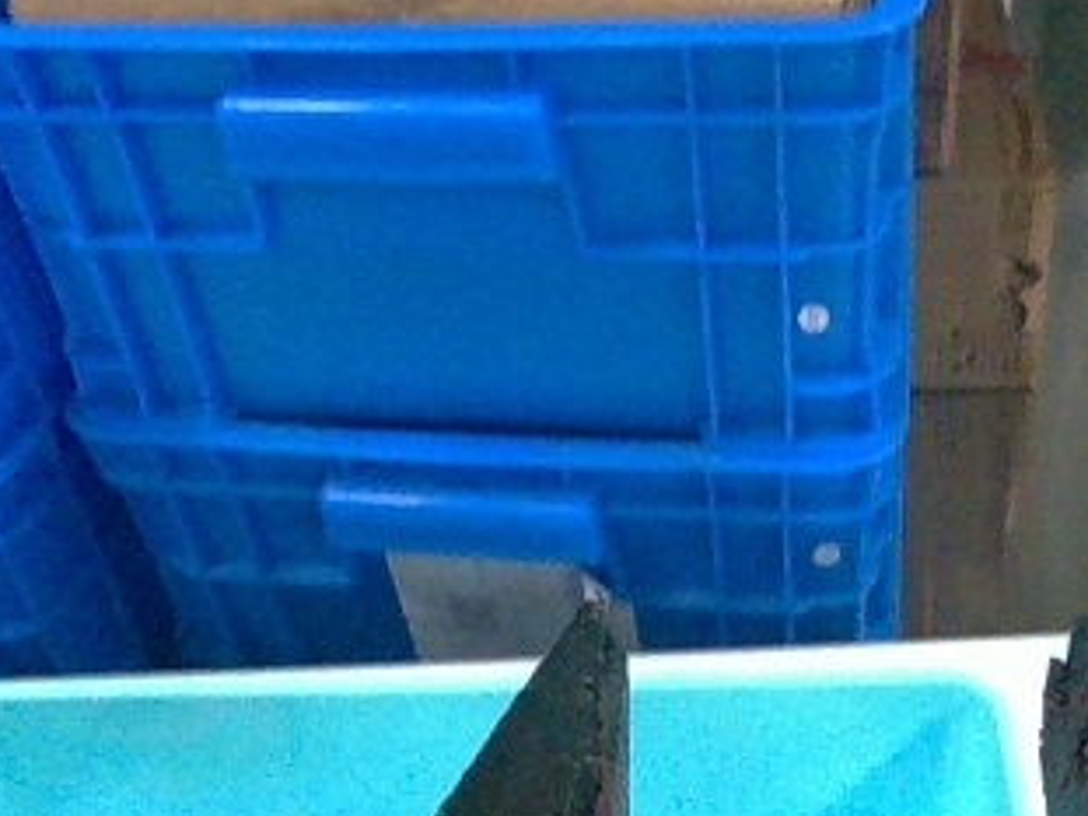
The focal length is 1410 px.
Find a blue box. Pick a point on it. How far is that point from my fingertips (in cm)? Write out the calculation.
Where the fingertips would meet: at (835, 655), depth ≈ 10.1 cm
Blue box: at (634, 225), depth ≈ 45.1 cm
Ahead = object depth - fingertip depth = 45.1 - 10.1 = 35.0 cm
Right of the fingertips ≈ -3.3 cm
Down from the fingertips ≈ -5.9 cm
Total distance = √(ahead² + right² + down²) = √(35.0² + (-3.3)² + (-5.9)²) = 35.6 cm
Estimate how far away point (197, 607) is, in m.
0.58
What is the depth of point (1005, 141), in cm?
95.7
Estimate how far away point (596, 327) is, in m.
0.48
